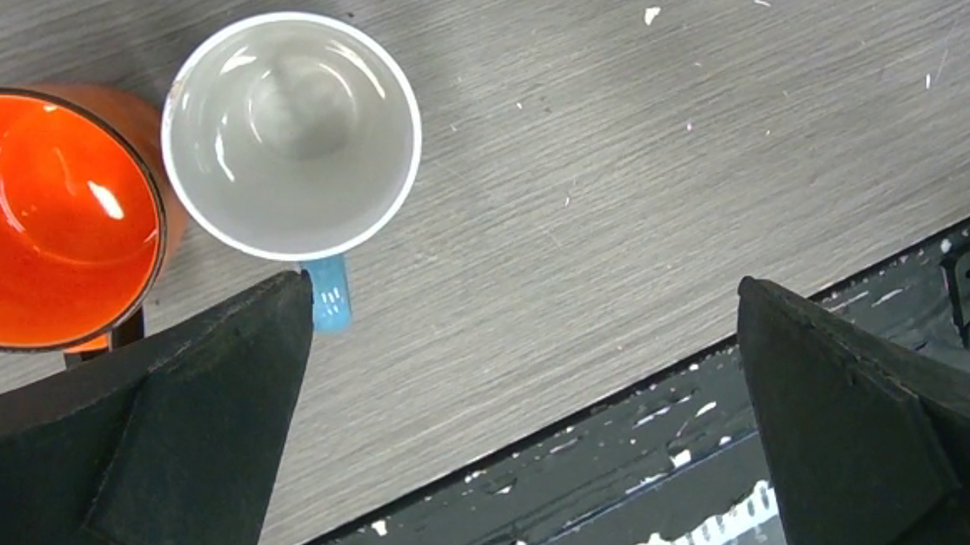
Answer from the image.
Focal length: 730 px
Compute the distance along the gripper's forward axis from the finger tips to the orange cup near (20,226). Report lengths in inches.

4.1 inches.

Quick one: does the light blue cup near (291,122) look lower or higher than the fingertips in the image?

Higher.

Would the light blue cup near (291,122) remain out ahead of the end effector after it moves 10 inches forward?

No.

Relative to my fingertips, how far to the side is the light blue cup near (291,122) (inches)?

4.2 inches to the left.

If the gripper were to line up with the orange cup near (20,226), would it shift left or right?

Left.

